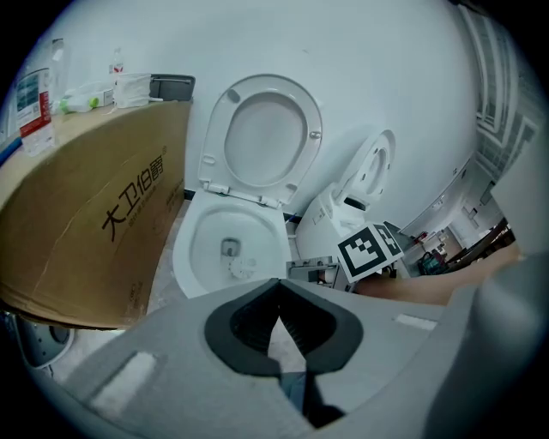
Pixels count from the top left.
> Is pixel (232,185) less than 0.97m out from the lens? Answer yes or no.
yes
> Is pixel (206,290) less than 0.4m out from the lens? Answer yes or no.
yes
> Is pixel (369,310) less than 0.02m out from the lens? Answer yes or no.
no
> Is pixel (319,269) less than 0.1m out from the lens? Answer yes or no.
no
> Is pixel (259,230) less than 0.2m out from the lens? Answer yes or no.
no
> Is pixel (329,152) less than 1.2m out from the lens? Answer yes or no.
yes
